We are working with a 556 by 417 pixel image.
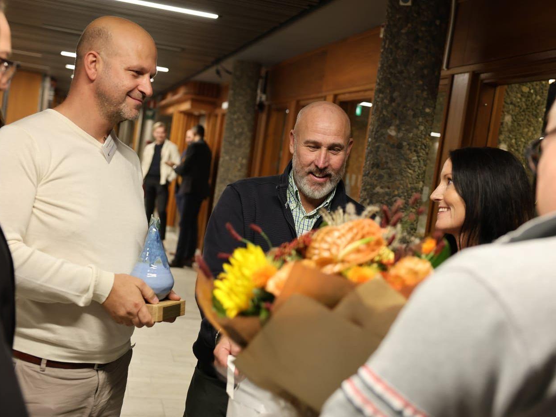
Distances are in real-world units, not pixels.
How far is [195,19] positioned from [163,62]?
4.34 metres

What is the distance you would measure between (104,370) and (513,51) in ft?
12.0

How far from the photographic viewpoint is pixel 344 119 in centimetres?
235

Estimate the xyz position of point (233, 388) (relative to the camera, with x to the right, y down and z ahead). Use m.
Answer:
(-0.09, 0.36, 1.22)

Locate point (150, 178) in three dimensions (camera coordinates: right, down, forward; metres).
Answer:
(-2.40, -0.57, 11.43)

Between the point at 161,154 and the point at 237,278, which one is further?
the point at 161,154

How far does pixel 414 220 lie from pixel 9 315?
79 centimetres

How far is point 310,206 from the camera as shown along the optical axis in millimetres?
2317

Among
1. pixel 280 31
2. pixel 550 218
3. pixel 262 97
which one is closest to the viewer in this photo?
pixel 550 218

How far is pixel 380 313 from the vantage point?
925 millimetres

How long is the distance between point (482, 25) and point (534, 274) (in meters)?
4.48

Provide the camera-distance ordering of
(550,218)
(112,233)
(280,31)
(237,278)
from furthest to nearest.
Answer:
(280,31) → (112,233) → (237,278) → (550,218)

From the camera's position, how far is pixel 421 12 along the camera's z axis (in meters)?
4.32

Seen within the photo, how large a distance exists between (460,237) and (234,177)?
807 cm

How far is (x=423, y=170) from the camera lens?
14.6ft

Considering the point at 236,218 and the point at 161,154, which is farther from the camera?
the point at 161,154

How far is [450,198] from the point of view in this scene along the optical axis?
2192mm

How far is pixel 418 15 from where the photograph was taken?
431 cm

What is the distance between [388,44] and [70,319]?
3.27m

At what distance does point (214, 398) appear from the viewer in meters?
2.15

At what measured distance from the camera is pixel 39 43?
11405 mm

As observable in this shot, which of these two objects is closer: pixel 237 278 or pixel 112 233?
pixel 237 278

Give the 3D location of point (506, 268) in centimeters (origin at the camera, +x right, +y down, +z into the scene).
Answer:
(26, 7, 69)
